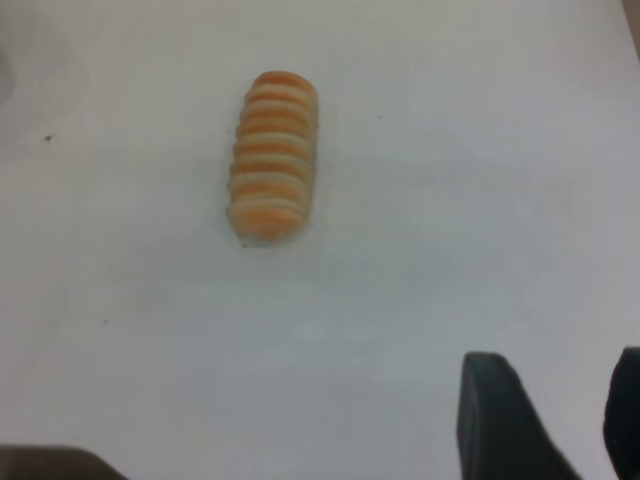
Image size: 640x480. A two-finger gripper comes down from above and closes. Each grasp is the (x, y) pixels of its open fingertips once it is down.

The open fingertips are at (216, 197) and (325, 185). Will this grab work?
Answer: Yes

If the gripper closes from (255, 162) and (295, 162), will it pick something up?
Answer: No

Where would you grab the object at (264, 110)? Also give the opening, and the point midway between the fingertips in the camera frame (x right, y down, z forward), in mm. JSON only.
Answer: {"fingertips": [[222, 157], [328, 165]], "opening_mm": 84, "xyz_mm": [-31, -66, 483]}

